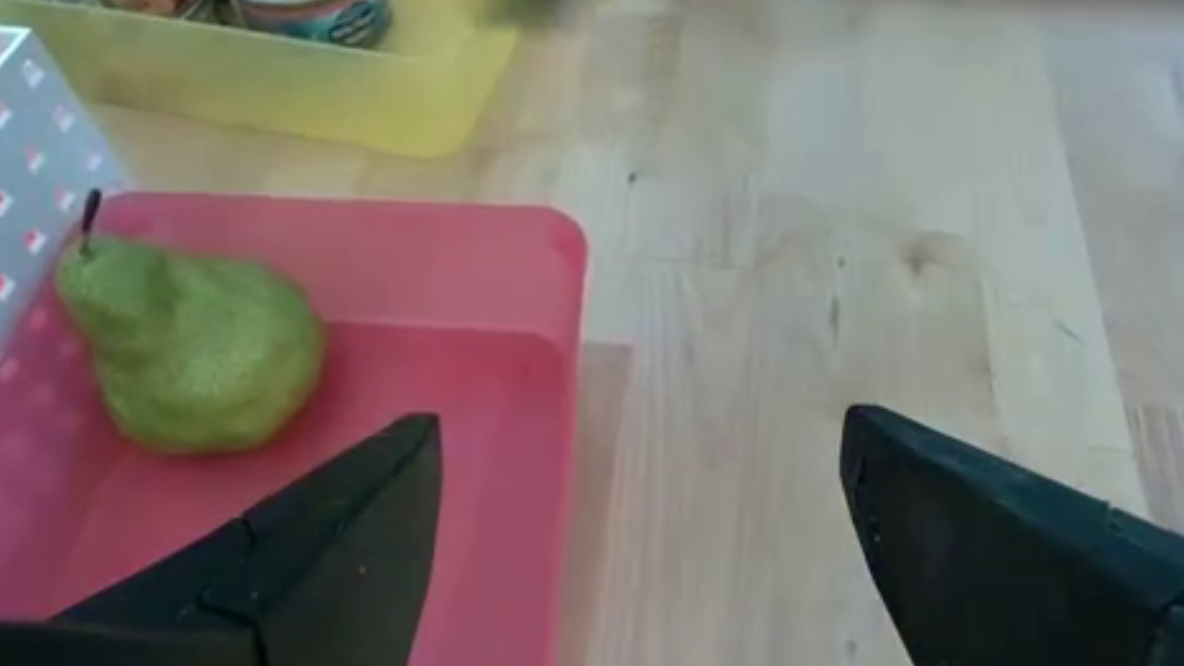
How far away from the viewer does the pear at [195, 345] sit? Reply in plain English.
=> The pear at [195, 345] sits 26.8 centimeters from the camera.
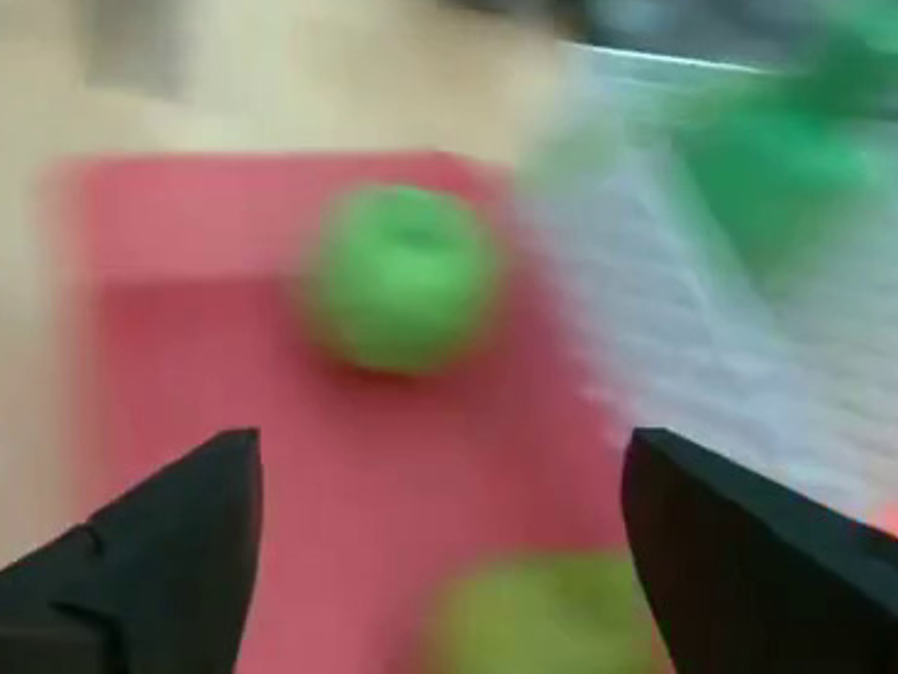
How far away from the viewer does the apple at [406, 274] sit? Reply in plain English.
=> The apple at [406, 274] sits 30.0 centimeters from the camera.
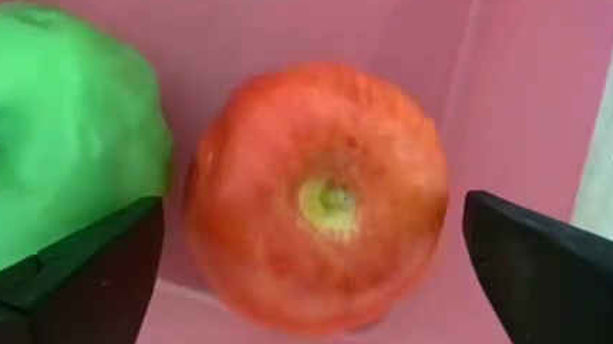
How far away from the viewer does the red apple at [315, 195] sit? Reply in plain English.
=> The red apple at [315, 195] sits 10.0 centimeters from the camera.
